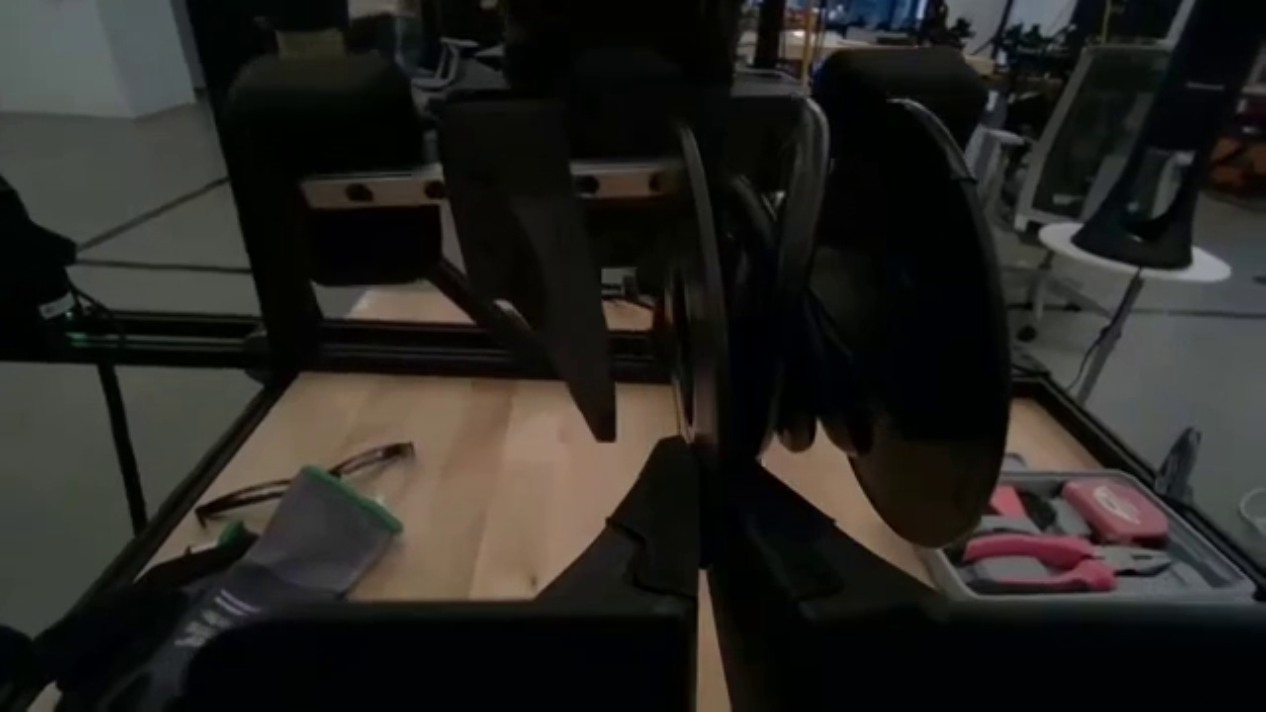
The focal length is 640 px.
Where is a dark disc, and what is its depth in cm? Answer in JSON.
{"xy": [906, 293], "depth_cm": 11.6}
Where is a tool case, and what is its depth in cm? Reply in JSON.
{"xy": [1201, 576], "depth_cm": 40.9}
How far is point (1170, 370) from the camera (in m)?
2.33
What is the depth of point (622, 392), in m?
0.59
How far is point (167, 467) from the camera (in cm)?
152.5
